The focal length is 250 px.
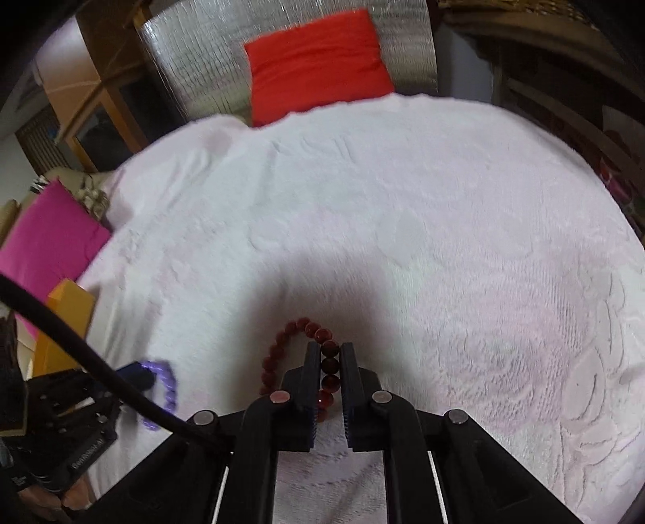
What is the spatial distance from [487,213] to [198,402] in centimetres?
27.9

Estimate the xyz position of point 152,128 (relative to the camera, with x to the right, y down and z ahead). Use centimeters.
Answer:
(-68.1, -60.9, 64.3)

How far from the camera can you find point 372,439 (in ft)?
0.215

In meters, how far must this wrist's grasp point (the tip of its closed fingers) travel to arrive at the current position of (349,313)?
0.037

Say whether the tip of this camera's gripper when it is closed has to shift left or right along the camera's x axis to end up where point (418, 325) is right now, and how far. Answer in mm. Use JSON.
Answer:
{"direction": "right", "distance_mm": 56}

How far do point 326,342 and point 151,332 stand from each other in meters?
0.190

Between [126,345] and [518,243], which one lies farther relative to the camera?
[126,345]

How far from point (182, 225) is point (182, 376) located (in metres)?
0.211

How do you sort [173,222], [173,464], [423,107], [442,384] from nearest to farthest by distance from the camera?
[173,464]
[442,384]
[173,222]
[423,107]

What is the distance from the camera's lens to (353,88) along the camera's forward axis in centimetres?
48.6

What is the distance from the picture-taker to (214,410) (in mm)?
142

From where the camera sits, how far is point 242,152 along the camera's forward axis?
0.393 meters

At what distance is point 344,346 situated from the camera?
0.115m

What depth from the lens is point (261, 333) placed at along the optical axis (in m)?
0.165

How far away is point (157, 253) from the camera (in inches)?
10.57

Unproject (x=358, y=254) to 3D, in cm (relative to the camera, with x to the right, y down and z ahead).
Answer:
(2.4, -2.2, 18.2)

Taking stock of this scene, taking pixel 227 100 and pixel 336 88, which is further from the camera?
pixel 227 100

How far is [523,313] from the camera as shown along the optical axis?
12.9cm

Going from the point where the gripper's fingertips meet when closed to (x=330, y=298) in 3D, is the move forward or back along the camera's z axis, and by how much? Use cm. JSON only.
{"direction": "forward", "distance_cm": 3.8}

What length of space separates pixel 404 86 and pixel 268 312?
87.5 centimetres

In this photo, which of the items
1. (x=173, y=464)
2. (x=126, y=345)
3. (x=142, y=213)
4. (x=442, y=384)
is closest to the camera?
(x=173, y=464)

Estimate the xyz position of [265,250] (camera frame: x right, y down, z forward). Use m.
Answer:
(-0.052, -0.029, 0.206)

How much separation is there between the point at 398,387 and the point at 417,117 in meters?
0.398

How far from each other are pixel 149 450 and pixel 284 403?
17.8 cm

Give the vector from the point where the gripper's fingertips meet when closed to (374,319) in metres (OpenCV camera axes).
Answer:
(0.029, -0.014, 0.024)

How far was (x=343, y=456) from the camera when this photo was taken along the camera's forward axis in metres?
0.111

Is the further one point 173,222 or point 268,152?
point 268,152
